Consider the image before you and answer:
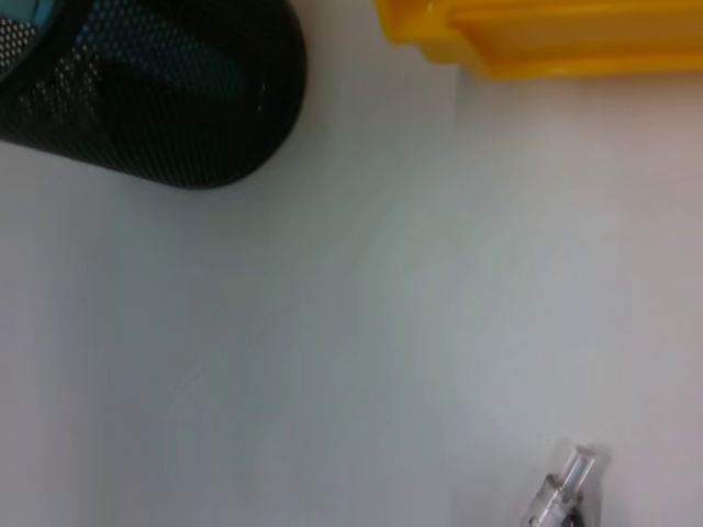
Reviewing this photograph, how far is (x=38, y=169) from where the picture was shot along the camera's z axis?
0.262 metres

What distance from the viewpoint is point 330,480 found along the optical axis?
8.43 inches

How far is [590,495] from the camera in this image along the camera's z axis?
0.188m

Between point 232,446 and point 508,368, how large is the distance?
3.82 inches

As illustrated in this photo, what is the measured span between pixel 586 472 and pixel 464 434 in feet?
0.115

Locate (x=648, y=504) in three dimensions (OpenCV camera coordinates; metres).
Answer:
(0.079, 0.065, 0.183)

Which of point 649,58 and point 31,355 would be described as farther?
point 31,355

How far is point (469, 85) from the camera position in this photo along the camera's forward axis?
8.10 inches

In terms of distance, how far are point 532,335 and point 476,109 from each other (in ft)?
0.232

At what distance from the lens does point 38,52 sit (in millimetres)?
135

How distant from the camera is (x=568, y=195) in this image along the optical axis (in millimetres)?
194

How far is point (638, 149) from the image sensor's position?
188mm

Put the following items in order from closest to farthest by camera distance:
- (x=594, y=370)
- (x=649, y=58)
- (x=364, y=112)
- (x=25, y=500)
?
(x=649, y=58), (x=594, y=370), (x=364, y=112), (x=25, y=500)

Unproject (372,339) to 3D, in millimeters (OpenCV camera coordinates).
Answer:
(4, 24, 212)

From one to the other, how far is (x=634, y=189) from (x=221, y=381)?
5.70 inches

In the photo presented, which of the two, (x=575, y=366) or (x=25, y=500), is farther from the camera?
(x=25, y=500)

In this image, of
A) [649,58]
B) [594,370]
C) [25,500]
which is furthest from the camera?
[25,500]

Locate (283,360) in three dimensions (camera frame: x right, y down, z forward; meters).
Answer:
(-0.025, 0.032, 0.222)

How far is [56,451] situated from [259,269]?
10.8cm

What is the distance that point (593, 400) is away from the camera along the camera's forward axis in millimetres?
189

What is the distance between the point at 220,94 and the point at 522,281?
0.102 m

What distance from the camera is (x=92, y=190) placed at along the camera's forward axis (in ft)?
0.828

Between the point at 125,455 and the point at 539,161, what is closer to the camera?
the point at 539,161
